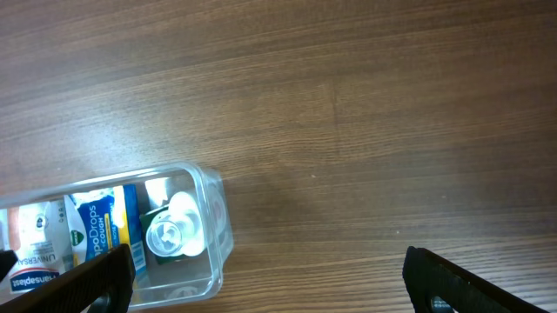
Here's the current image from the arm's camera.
TCP advance needed to reach the container at (171, 179): 0.249 metres.
required lateral move for the container at (171, 179): Left.
